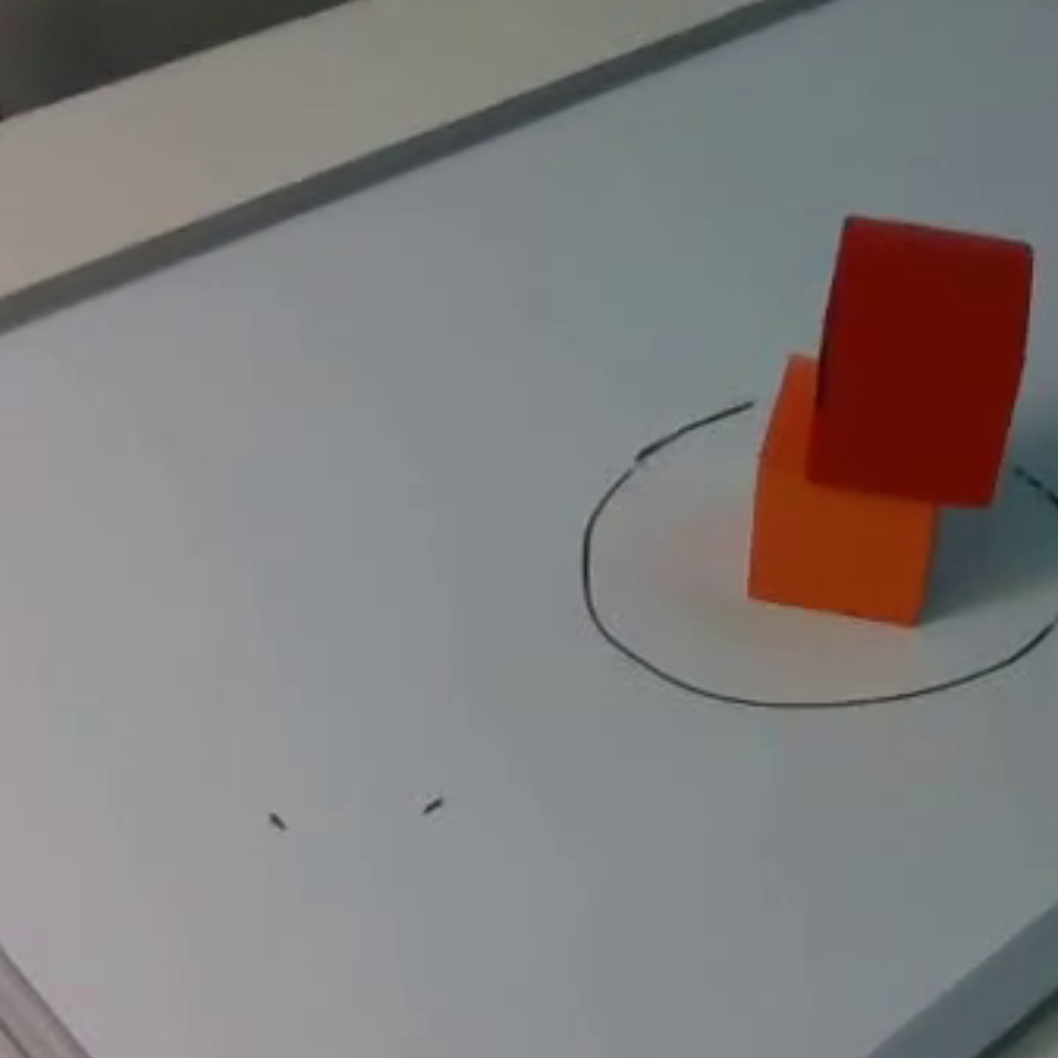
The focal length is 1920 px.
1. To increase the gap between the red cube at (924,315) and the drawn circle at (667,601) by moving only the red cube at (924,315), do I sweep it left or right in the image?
right
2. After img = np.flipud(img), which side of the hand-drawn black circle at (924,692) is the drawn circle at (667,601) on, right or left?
left
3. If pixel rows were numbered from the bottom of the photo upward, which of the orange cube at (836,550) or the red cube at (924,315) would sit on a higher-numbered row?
the red cube
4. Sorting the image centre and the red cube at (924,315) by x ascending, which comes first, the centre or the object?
the centre
